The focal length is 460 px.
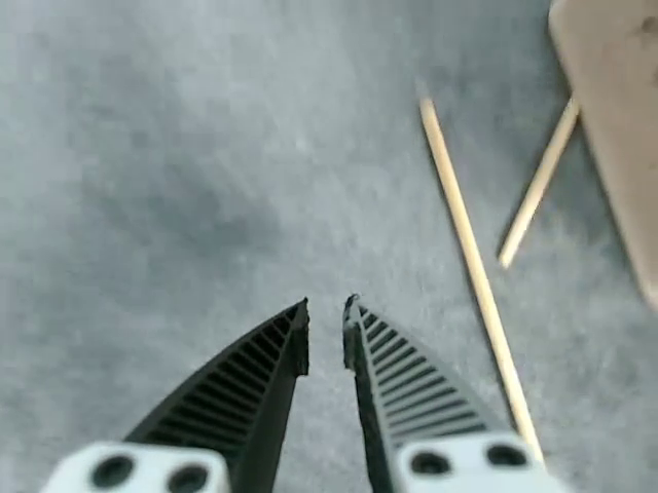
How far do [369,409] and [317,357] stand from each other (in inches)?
3.76

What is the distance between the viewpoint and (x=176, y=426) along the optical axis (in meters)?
0.085

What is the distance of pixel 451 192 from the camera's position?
185 millimetres

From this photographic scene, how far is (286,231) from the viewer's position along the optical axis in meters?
0.196

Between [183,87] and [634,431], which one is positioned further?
[183,87]

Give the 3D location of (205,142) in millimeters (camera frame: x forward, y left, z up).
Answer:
(206, 54, 46)

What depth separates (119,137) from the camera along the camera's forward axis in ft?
0.697

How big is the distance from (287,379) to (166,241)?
114 mm

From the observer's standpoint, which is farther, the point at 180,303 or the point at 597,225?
the point at 180,303

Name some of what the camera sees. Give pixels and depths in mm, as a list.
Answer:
- long chopstick (469, 247): 182 mm

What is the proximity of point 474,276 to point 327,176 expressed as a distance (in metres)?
0.072

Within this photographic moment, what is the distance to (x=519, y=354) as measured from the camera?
0.177 metres

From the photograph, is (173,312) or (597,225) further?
(173,312)

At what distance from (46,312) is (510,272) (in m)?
0.200

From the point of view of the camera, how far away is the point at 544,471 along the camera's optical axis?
70 mm

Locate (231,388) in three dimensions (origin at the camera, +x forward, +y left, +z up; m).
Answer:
(0.096, 0.020, -0.029)

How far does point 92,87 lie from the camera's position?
0.217 meters

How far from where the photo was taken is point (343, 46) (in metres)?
0.200
